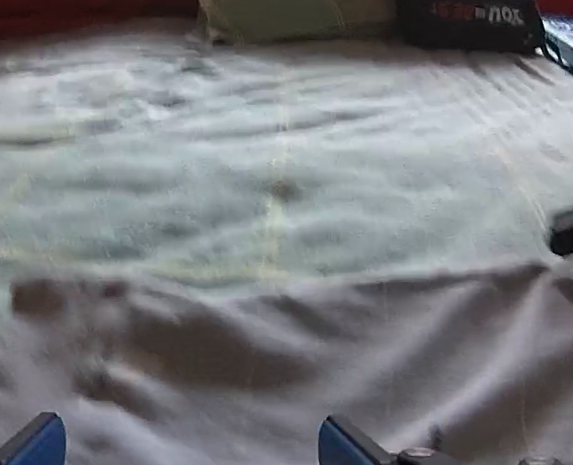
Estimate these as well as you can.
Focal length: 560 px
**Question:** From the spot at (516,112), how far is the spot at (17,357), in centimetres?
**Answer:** 44.5 centimetres

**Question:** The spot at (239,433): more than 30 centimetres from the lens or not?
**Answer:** No

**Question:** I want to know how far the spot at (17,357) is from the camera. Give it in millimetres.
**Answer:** 185 millimetres

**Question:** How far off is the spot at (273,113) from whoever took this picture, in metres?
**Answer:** 0.431 metres

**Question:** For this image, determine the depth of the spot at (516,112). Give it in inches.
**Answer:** 18.5 inches

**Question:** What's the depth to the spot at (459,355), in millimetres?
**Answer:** 208 millimetres

